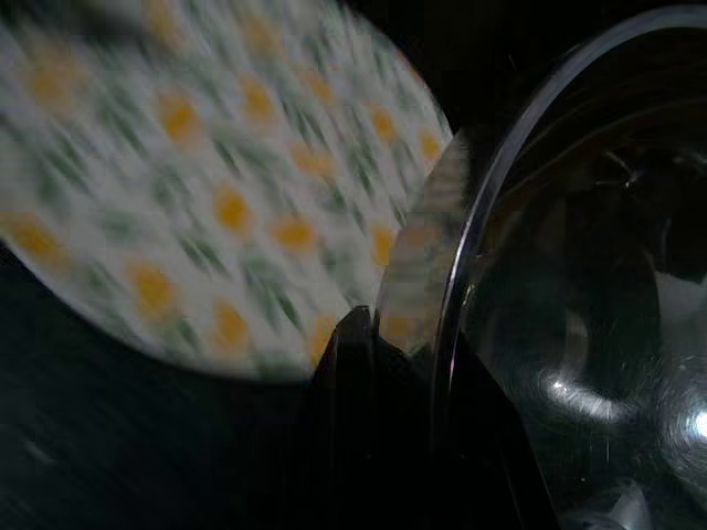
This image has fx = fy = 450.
Question: If I'm looking through this camera, how far away is the point at (130, 177)? Give it in centimeters. Tell me briefly.
Answer: The scene depth at the point at (130, 177) is 15.4 centimetres.

Question: How much further from the camera does the point at (187, 248) appear to be than the point at (381, 310)? Give it in centimeters. Answer in a sentence.
Answer: From the camera, the point at (187, 248) is more distant than the point at (381, 310) by 7.2 centimetres.

Question: For the point at (91, 245) and the point at (155, 69), which is farther from the camera? Answer in a sentence.
Answer: When the point at (91, 245) and the point at (155, 69) are compared by camera distance, the farther is the point at (155, 69).

Question: Tell me the distance between the camera and the point at (574, 392). Give it in centimeters. Answer in a sentence.
Answer: The point at (574, 392) has a depth from the camera of 14.0 centimetres.

Question: How far away does the point at (555, 413) sit from the point where this was shot? Give it in centimeters. Answer in a sentence.
Answer: The range from the camera to the point at (555, 413) is 13.5 centimetres.

